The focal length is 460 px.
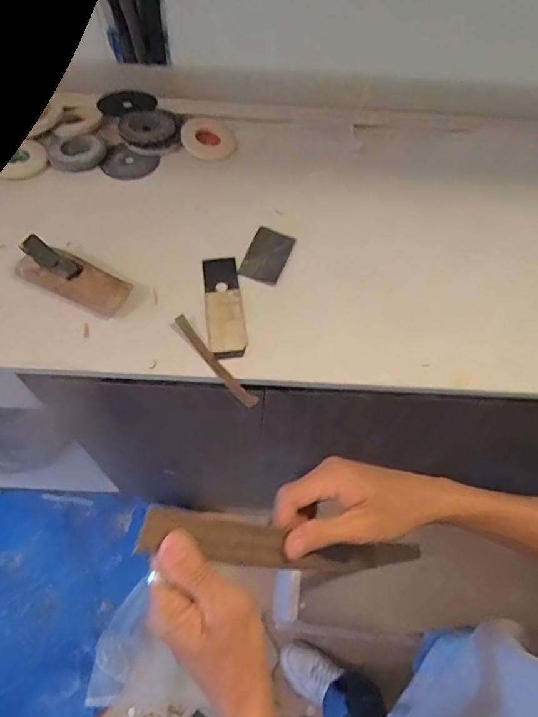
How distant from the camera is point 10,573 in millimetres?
1291

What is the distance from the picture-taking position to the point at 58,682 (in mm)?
1171

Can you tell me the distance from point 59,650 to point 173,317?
1.079 meters

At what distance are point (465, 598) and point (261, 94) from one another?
3.442 feet

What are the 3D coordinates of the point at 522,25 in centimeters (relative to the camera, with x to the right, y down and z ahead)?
(41.5, -54.7, 75.6)

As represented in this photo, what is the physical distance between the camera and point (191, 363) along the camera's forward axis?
2.013 ft

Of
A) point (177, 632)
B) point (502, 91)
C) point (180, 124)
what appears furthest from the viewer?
point (502, 91)

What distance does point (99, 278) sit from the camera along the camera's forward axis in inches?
25.51

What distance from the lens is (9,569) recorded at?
129.3cm

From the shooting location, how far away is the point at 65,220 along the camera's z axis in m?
0.728

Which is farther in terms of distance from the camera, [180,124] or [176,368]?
[180,124]

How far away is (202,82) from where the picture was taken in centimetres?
90.5

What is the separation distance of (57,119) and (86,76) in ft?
0.362

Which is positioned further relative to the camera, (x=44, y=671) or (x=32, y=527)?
(x=32, y=527)

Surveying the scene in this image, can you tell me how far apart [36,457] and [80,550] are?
299 millimetres

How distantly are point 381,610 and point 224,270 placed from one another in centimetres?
72.7

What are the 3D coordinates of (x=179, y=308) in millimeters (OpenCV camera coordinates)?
(-126, -71, 651)

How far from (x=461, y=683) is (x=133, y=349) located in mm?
511

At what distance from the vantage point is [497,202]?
88.8 cm

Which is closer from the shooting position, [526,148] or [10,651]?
[526,148]

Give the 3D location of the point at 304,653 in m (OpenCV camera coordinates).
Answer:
(0.091, 0.757, 1.182)

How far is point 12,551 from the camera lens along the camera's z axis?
51.72 inches

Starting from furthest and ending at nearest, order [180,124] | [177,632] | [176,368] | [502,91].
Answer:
[502,91] > [180,124] > [176,368] > [177,632]
